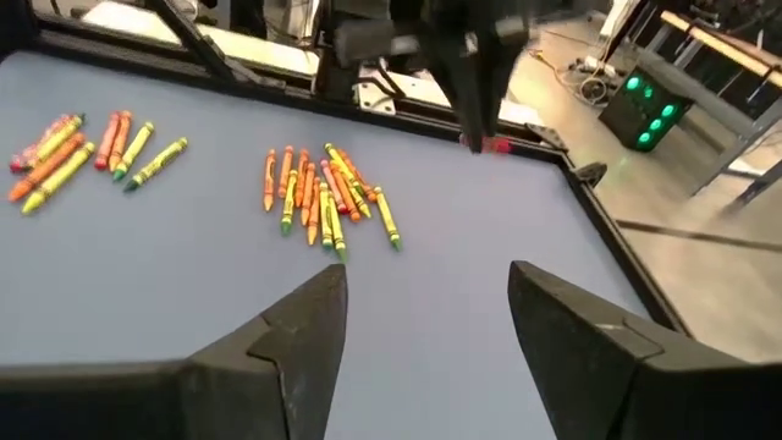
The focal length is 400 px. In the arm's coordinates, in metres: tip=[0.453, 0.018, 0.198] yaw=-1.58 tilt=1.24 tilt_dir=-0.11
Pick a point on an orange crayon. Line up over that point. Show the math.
Orange crayon: at (39, 172)
Going straight down, the gripper lands: below the picture
Error right in the picture ≈ -0.264 m
Error up in the picture ≈ 0.203 m
Picture right, in the arm's axes = (cos(yaw), sin(yaw)) = (cos(-1.58), sin(-1.58)) = (-0.009, -1.000)
Picture up, in the arm's axes = (-sin(yaw), cos(yaw)) = (1.000, -0.009)
Move = error right × picture right + error up × picture up = -0.264 × (-0.009, -1.000) + 0.203 × (1.000, -0.009) = (0.205, 0.262) m
Goal = tip + move = (0.453, 0.018) + (0.205, 0.262) = (0.658, 0.280) m
Length of the move = √(0.205² + 0.262²) = 0.333 m
Lined up before moving (within 0.02 m)? 0.333 ≥ 0.02, so no
